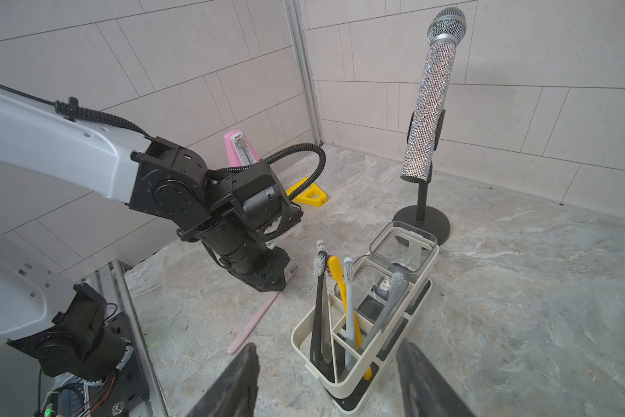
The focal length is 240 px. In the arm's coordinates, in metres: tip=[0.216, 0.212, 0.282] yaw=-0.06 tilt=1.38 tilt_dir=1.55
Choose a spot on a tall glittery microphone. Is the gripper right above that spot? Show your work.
Tall glittery microphone: at (446, 28)
Where the gripper would land: below the image
Error right in the image ≈ 0.174 m
Error up in the image ≈ 0.366 m
Image right, in the arm's axes = (cos(yaw), sin(yaw)) = (cos(-0.06), sin(-0.06)) = (0.998, -0.060)
Image up, in the arm's axes = (-sin(yaw), cos(yaw)) = (0.060, 0.998)
Move = error right × image right + error up × image up = 0.174 × (0.998, -0.060) + 0.366 × (0.060, 0.998) = (0.196, 0.355) m
Target = tip + move = (0.216, 0.212) + (0.196, 0.355) = (0.412, 0.567) m
Distance to move = √(0.196² + 0.355²) = 0.406 m
Lined up (within 0.02 m)? 0.406 ≥ 0.02, so no
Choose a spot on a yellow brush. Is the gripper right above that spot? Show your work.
Yellow brush: at (333, 262)
Where the gripper would land: below the image
Error right in the image ≈ -0.012 m
Error up in the image ≈ 0.123 m
Image right, in the arm's axes = (cos(yaw), sin(yaw)) = (cos(-0.06), sin(-0.06)) = (0.998, -0.060)
Image up, in the arm's axes = (-sin(yaw), cos(yaw)) = (0.060, 0.998)
Move = error right × image right + error up × image up = -0.012 × (0.998, -0.060) + 0.123 × (0.060, 0.998) = (-0.005, 0.123) m
Target = tip + move = (0.216, 0.212) + (-0.005, 0.123) = (0.211, 0.335) m
Distance to move = √((-0.005)² + 0.123²) = 0.123 m
Lined up (within 0.02 m)? 0.123 ≥ 0.02, so no
